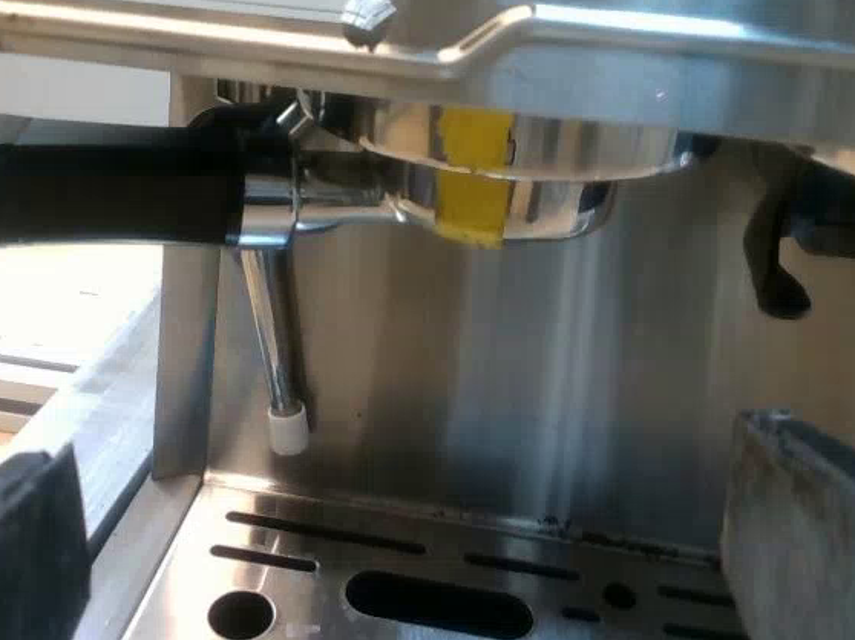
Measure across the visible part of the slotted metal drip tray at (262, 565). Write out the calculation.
Actual size ≈ 16.4 cm
Edges: (164, 562), (682, 562)
Size in pixels = 682 − 164 = 518 px
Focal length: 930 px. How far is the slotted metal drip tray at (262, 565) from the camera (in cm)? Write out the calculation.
Depth = focal length × actual size / size in pixels = 930 × 16.4 / 518 = 29.4 cm
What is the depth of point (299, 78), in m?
0.153
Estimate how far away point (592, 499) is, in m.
0.309
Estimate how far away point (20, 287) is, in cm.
55.1
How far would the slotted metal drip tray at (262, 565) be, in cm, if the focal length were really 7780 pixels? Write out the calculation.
Depth = focal length × actual size / size in pixels = 7780 × 16.4 / 518 = 246.3 cm
